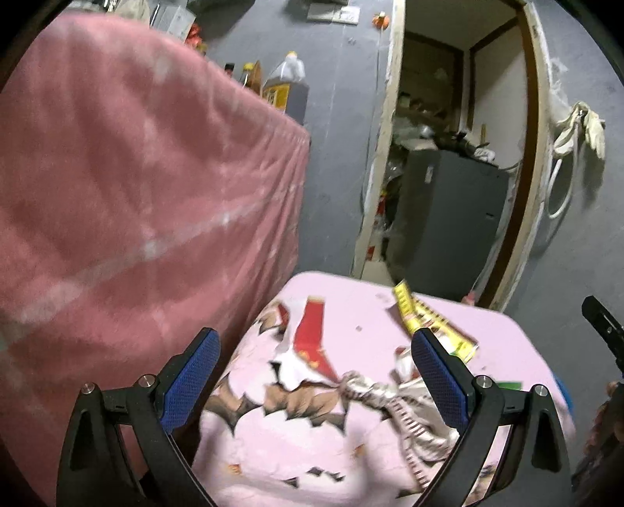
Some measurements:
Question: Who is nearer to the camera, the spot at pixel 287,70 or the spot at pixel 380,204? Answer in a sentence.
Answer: The spot at pixel 287,70 is nearer.

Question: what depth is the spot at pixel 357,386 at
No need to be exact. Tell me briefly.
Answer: Close to 18cm.

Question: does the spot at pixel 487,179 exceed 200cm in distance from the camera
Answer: no

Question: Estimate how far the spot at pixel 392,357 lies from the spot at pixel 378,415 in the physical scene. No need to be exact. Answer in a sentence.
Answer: My estimate is 8cm.

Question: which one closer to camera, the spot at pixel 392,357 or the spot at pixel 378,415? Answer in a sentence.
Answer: That would be the spot at pixel 378,415.

